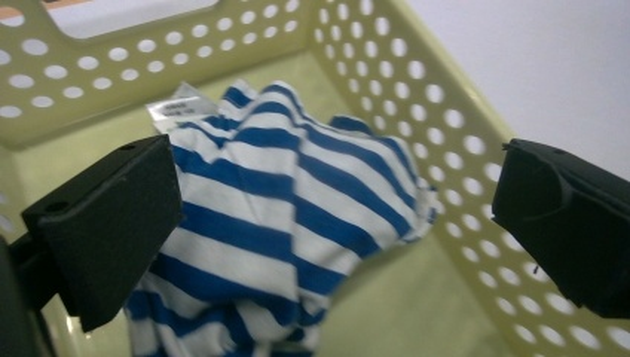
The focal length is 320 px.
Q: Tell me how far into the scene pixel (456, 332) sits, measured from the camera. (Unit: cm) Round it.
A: 18 cm.
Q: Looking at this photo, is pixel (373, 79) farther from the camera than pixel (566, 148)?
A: No.
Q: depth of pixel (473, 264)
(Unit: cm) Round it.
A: 18 cm.
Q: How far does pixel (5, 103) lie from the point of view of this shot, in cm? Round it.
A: 17 cm.
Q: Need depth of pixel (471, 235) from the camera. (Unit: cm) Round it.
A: 17 cm.
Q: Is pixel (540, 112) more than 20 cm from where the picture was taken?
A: Yes.
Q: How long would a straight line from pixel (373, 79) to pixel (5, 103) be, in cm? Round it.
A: 20 cm.
